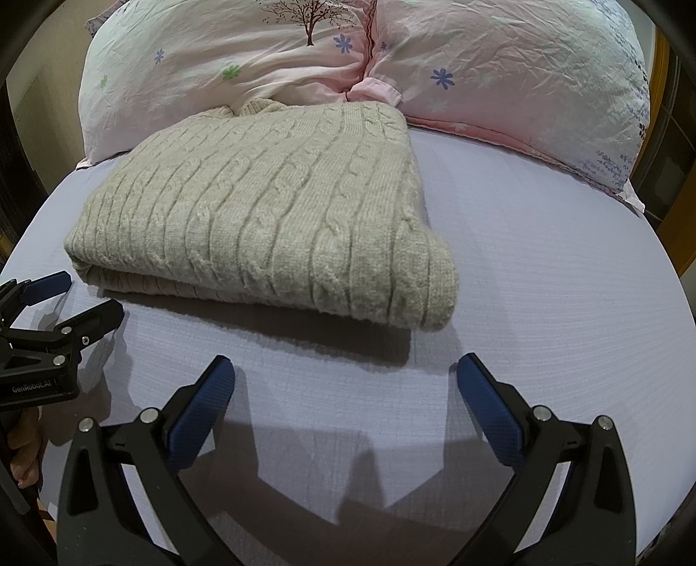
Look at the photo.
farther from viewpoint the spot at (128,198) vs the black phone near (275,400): Not in this picture
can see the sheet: Yes
